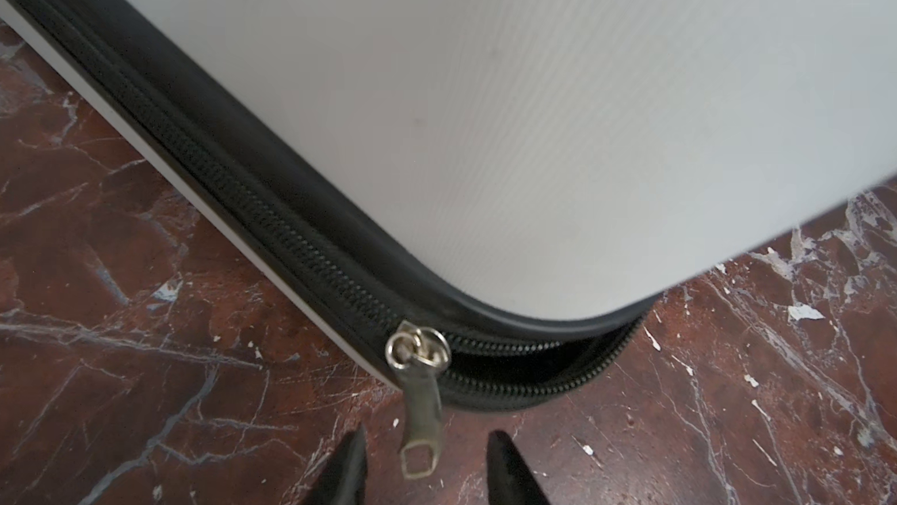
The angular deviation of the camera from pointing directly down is 28°.
